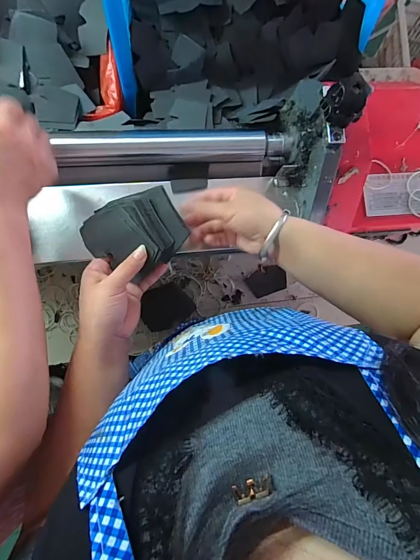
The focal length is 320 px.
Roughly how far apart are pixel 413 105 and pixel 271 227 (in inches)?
13.38

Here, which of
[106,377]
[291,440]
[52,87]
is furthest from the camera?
[52,87]

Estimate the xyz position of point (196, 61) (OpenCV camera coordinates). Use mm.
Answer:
(-22, -350, 521)

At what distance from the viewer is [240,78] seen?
1.788 feet

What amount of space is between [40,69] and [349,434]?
61.7 cm

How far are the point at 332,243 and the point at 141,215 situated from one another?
8.37 inches

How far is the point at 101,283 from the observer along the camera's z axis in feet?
1.13

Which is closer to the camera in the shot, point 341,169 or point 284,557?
point 284,557

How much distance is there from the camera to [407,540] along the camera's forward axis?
0.15 meters

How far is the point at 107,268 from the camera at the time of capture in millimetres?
375

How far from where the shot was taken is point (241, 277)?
0.64m

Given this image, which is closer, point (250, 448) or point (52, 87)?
point (250, 448)

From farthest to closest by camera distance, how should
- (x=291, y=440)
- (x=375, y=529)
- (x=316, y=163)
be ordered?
(x=316, y=163)
(x=291, y=440)
(x=375, y=529)

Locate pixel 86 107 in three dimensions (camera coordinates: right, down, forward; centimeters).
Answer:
(-19.9, -27.7, 52.2)

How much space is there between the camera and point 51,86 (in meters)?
0.50

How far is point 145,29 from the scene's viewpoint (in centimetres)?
50.6

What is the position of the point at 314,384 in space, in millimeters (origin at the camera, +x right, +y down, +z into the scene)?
(66, 65, 204)

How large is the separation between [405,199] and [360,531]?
46.2cm

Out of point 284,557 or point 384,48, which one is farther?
point 384,48

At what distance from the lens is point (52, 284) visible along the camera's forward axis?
0.60m

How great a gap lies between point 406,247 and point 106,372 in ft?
2.14

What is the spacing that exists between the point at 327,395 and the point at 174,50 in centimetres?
55.7

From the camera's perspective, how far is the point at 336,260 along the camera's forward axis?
1.167ft
